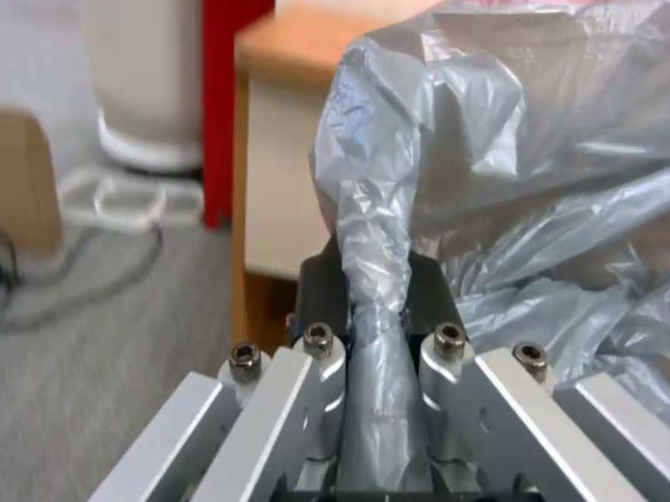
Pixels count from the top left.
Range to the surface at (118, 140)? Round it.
93 cm
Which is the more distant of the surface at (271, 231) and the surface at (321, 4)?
the surface at (321, 4)
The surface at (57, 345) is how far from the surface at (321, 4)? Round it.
61 cm
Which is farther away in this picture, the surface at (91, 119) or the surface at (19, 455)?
the surface at (91, 119)
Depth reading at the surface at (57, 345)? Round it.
60 cm
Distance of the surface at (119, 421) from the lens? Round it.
54 cm
